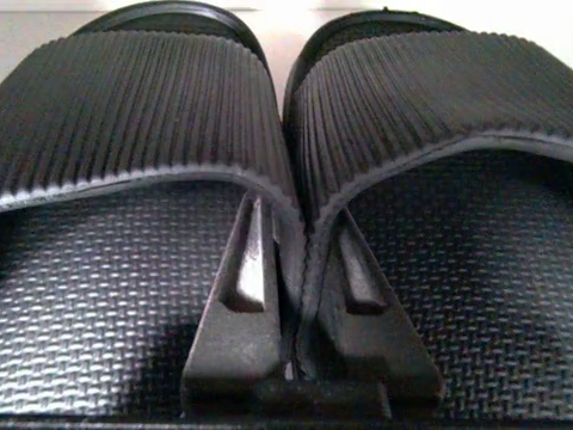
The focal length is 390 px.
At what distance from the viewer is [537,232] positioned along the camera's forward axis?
0.179 meters

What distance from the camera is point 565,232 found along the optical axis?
179 mm

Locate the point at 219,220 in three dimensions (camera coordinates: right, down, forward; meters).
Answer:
(-0.029, 0.002, 0.162)

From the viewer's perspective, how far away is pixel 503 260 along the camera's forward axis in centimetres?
17.4

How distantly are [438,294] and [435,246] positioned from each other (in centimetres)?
2.1

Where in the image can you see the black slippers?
(122, 142)

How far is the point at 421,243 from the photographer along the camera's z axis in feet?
0.568

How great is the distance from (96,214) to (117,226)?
0.011 m

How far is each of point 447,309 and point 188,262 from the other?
0.107m

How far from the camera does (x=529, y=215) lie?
181 mm

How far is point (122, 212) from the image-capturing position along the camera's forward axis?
165mm

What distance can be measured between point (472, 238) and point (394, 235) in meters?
0.035

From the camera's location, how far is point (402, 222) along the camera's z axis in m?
0.175

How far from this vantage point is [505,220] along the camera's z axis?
0.591ft

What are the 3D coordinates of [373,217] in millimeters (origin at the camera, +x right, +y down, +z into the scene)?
(37, 1, 171)
